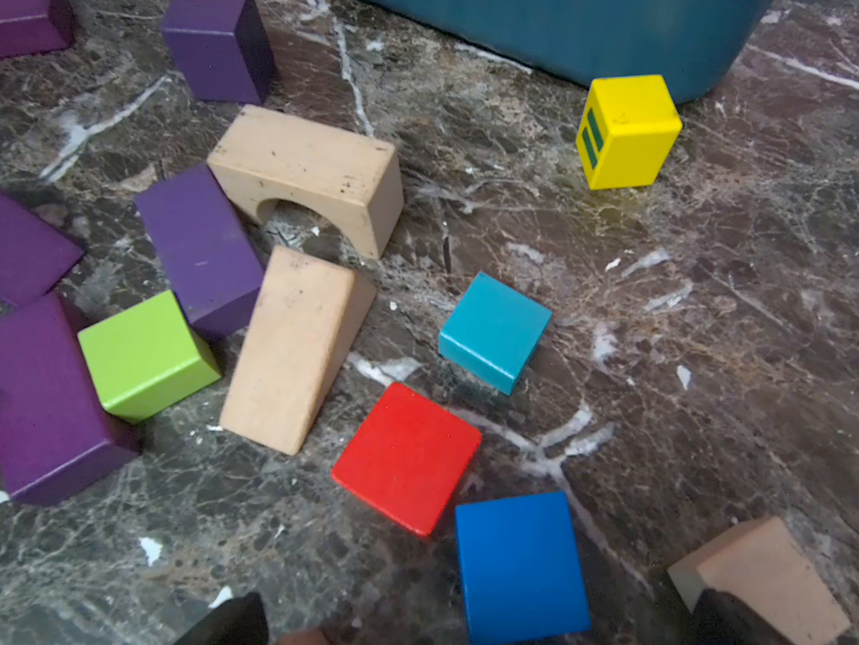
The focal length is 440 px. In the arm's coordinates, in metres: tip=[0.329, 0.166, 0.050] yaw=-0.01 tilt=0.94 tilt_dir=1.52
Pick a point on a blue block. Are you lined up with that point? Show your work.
Blue block: at (518, 570)
Where the gripper would land if it went straight down: (472, 621)
Offset right in the picture ≈ 0.011 m
Offset up in the picture ≈ 0.011 m
Picture right, in the arm's axes = (cos(yaw), sin(yaw)) = (cos(-0.01), sin(-0.01)) = (1.000, -0.010)
Picture up, in the arm's axes = (-sin(yaw), cos(yaw)) = (0.010, 1.000)
Move = offset right · picture right + offset up · picture up = 0.011 · (1.000, -0.010) + 0.011 · (0.010, 1.000) = (0.011, 0.011) m
New position = tip + move = (0.329, 0.166) + (0.011, 0.011) = (0.340, 0.177) m
Distance to move = √(0.011² + 0.011²) = 0.016 m
Lined up (within 0.02 m)? 0.016 < 0.02, so yes
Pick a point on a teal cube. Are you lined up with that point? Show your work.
Teal cube: at (495, 331)
Where the gripper would land if it went straight down: (472, 621)
Offset right in the picture ≈ 0.007 m
Offset up in the picture ≈ 0.081 m
Picture right, in the arm's axes = (cos(yaw), sin(yaw)) = (cos(-0.01), sin(-0.01)) = (1.000, -0.010)
Picture up, in the arm's axes = (-sin(yaw), cos(yaw)) = (0.010, 1.000)
Move = offset right · picture right + offset up · picture up = 0.007 · (1.000, -0.010) + 0.081 · (0.010, 1.000) = (0.008, 0.081) m
New position = tip + move = (0.329, 0.166) + (0.008, 0.081) = (0.337, 0.247) m
Distance to move = √(0.008² + 0.081²) = 0.081 m
Lined up (within 0.02 m)? 0.081 ≥ 0.02, so no
